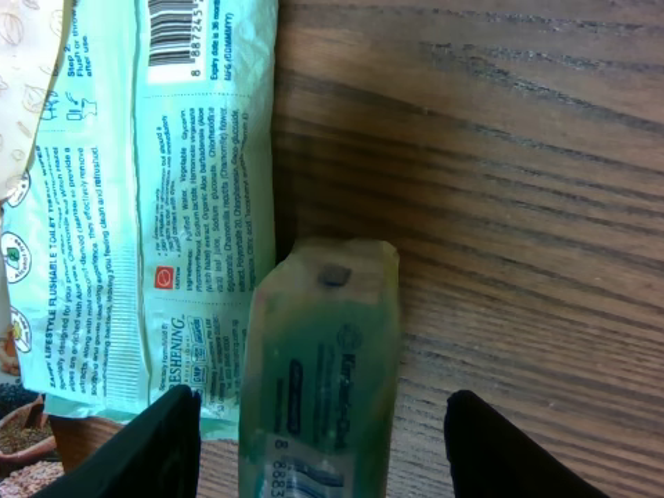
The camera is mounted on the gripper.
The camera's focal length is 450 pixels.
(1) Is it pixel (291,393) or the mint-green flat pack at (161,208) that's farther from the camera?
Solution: The mint-green flat pack at (161,208).
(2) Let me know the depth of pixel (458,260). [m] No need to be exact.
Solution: 0.12 meters.
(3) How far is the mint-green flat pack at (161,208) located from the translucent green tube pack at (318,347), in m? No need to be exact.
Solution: 0.05 meters.
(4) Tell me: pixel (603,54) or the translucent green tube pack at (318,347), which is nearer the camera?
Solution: The translucent green tube pack at (318,347).
